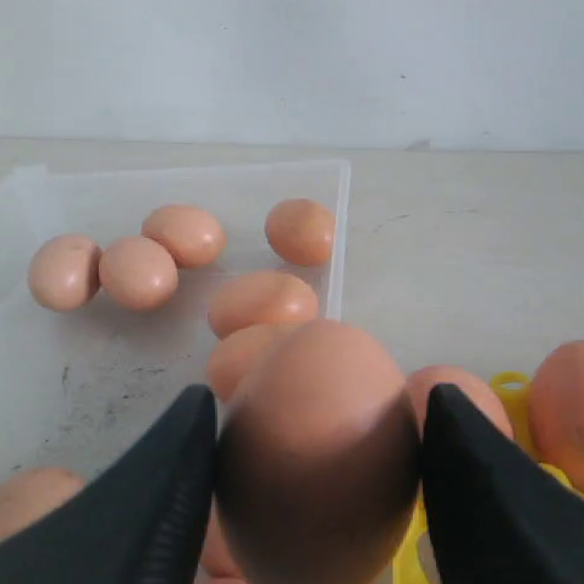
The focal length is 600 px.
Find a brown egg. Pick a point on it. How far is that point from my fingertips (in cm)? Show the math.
Where the fingertips would meet: pixel (323, 426), depth ≈ 12.0 cm
Brown egg: pixel (65, 265), depth ≈ 35.3 cm
Ahead = object depth - fingertip depth = 35.3 - 12.0 = 23.3 cm
Right of the fingertips ≈ -15.1 cm
Down from the fingertips ≈ -3.2 cm
Total distance = √(ahead² + right² + down²) = √(23.3² + (-15.1)² + (-3.2)²) = 27.9 cm
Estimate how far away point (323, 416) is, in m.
0.101
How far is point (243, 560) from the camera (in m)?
0.063
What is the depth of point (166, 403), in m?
0.308
